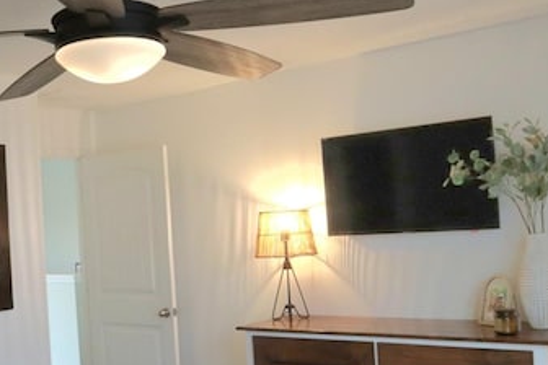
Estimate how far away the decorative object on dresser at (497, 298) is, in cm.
325.6
